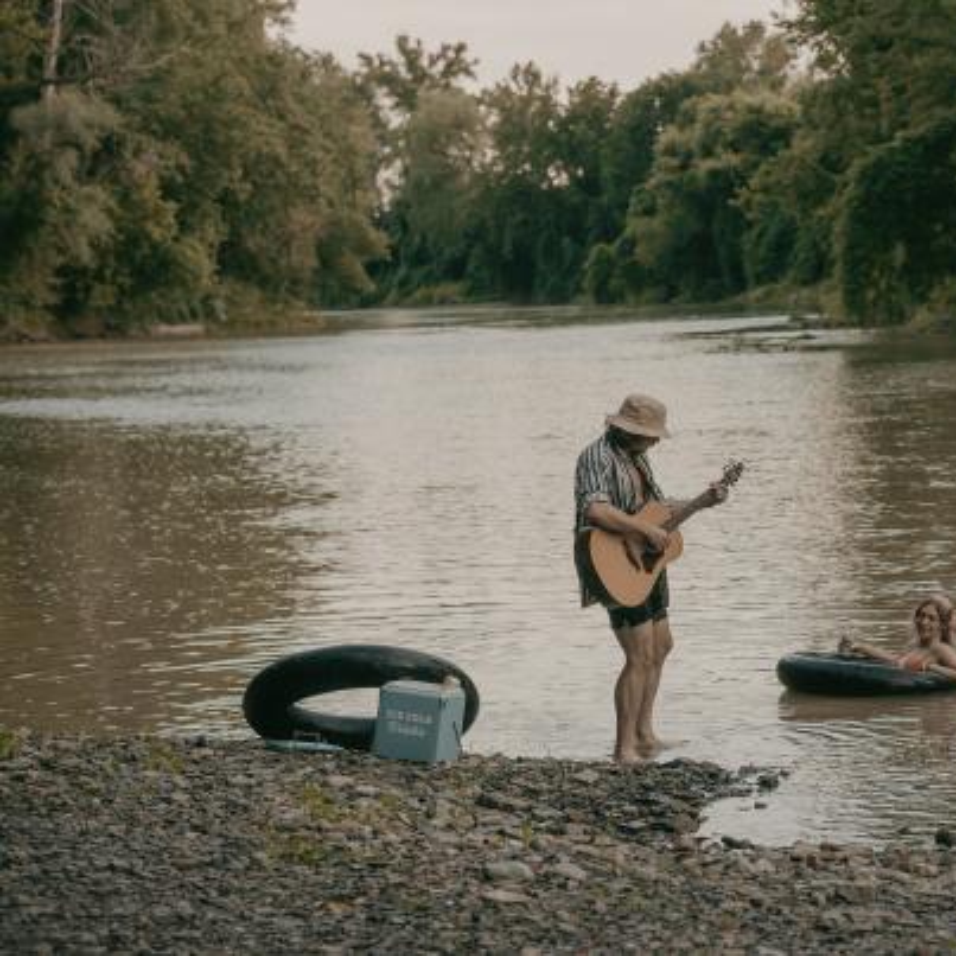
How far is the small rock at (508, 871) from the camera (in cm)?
871.1
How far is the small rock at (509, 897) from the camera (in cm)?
832.8
